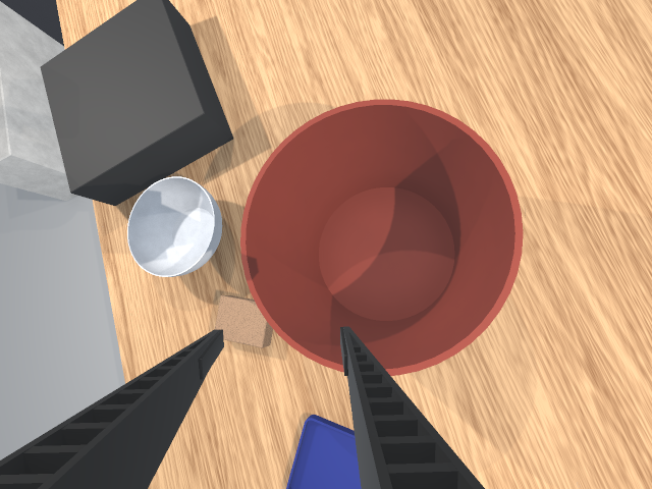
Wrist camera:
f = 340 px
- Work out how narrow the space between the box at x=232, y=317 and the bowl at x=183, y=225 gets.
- 40 millimetres.
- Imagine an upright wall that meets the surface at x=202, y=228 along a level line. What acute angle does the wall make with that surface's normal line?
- 0°.
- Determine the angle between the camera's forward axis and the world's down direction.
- 17°.
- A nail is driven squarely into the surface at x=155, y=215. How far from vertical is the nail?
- 57°.
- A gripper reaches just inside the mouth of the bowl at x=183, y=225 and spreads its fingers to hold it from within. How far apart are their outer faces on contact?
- 113 millimetres.
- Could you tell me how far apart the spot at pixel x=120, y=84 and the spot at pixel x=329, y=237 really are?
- 319 millimetres.
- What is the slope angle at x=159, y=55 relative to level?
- 0°.
